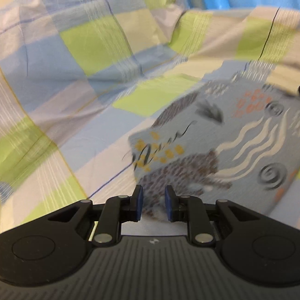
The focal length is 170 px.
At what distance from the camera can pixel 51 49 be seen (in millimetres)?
283

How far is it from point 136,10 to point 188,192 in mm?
532

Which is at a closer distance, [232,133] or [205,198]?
[205,198]

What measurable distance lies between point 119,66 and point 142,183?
0.358m

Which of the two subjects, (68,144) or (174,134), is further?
(68,144)

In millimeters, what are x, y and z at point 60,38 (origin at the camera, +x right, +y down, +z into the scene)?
(-205, -251, 290)

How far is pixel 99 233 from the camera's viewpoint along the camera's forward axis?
0.206 ft

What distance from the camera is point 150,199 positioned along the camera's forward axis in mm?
175

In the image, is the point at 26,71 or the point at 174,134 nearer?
the point at 174,134

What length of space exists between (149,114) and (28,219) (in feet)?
0.927

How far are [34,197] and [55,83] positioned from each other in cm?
23.7

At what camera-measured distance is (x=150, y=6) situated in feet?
1.382

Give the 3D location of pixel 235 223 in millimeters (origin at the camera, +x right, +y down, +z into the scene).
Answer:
(38, 33, 65)

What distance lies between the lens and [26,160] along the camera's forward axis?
311mm

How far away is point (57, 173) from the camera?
0.269m

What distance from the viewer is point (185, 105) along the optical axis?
253 millimetres

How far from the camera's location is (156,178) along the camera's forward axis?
189mm

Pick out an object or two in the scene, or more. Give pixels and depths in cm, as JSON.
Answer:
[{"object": "patterned garment", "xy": [227, 147], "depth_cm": 18.0}, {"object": "checked sheet", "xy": [65, 92], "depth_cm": 33.8}]
